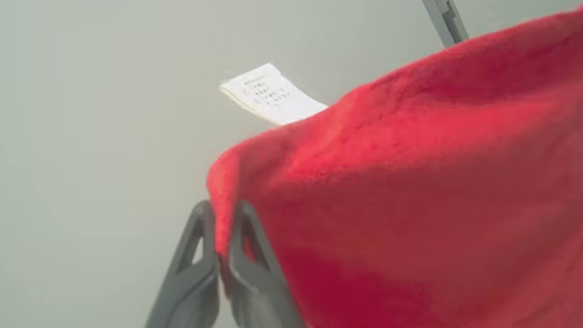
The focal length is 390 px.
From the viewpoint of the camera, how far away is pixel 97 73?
0.48 meters

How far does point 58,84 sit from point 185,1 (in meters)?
0.21

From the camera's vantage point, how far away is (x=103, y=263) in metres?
0.52

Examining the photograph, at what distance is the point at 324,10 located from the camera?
0.67 m

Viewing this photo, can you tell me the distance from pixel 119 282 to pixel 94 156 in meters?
0.18

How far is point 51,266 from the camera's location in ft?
1.58

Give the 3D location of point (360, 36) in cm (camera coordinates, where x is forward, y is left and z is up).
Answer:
(71.5, -11.7, 22.2)

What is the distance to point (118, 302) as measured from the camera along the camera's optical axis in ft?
1.77

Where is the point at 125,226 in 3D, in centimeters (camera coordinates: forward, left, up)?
(53.1, 23.0, -8.8)

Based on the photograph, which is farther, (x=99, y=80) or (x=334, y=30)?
(x=334, y=30)

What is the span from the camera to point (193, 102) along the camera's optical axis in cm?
56.2

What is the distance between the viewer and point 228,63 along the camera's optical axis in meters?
0.59

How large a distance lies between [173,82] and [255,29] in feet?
0.51

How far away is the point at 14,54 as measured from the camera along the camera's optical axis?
1.399 ft

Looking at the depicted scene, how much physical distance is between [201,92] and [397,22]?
1.324 feet

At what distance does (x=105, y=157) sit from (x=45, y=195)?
0.09 meters

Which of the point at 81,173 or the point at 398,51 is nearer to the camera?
the point at 81,173

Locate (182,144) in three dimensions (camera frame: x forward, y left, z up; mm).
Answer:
(561, 157, 28)

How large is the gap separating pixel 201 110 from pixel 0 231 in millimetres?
306

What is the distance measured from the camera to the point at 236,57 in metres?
0.59

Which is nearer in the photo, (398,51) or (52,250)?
(52,250)
